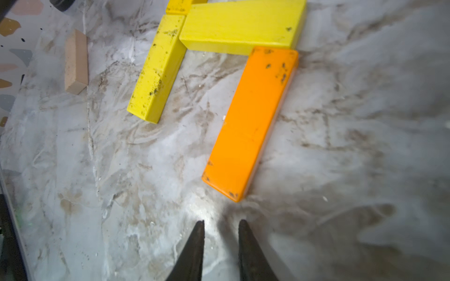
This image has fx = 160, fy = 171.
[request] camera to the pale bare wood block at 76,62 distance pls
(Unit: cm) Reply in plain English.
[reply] Looking through the camera, the pale bare wood block at 76,62 is about 21 cm away.
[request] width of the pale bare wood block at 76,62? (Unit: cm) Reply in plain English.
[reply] The pale bare wood block at 76,62 measures 3 cm across.
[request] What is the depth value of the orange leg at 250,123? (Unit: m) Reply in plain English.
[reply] The camera is separated from the orange leg at 250,123 by 0.09 m.
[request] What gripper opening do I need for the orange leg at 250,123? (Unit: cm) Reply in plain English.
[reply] The real-world width of the orange leg at 250,123 is close to 3 cm.
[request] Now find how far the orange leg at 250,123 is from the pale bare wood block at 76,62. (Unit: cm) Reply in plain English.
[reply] distance from the pale bare wood block at 76,62 to the orange leg at 250,123 is roughly 26 cm
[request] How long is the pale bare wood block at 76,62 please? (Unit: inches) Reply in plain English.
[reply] From one end to the other, the pale bare wood block at 76,62 is roughly 4 in.
